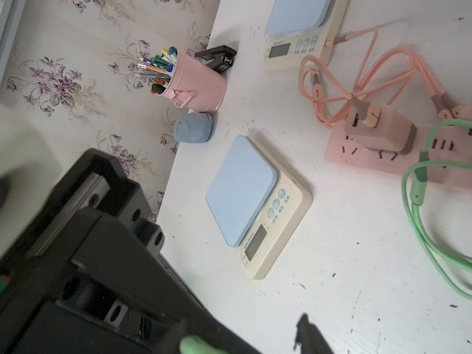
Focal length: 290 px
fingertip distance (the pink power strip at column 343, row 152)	9.9 inches
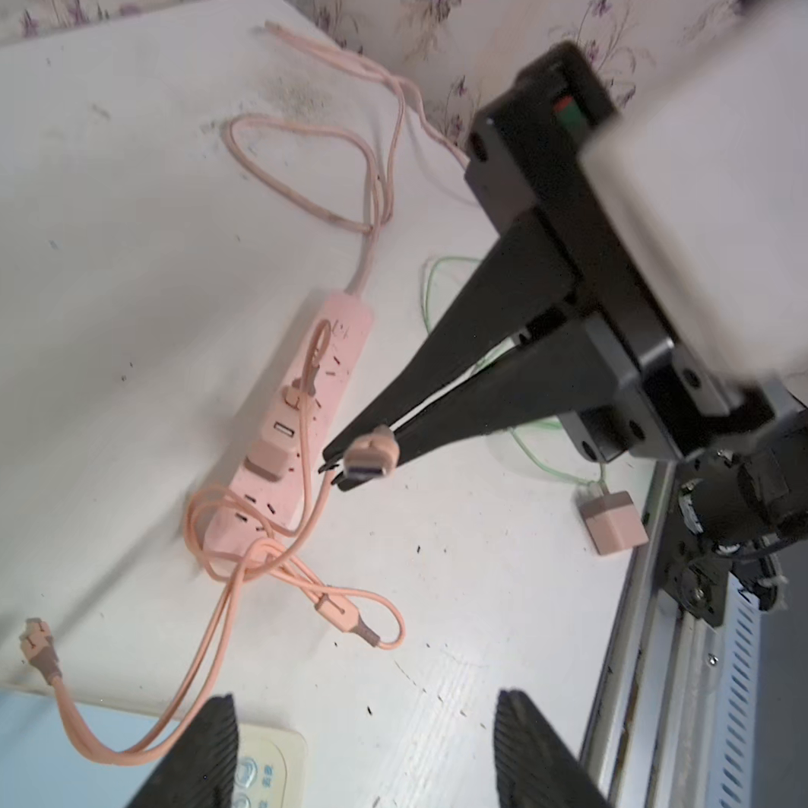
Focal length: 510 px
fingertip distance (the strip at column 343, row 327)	13.5 inches
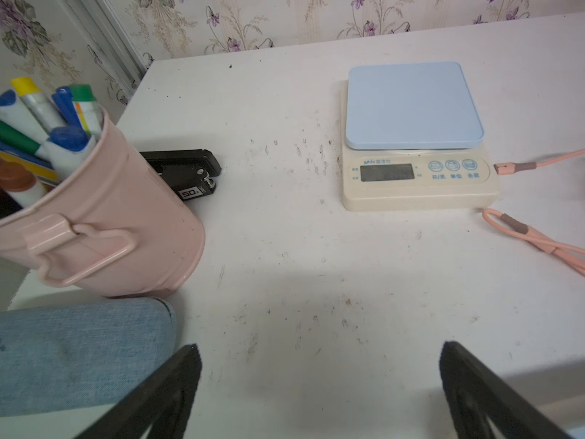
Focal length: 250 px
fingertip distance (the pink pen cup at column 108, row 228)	5.3 inches
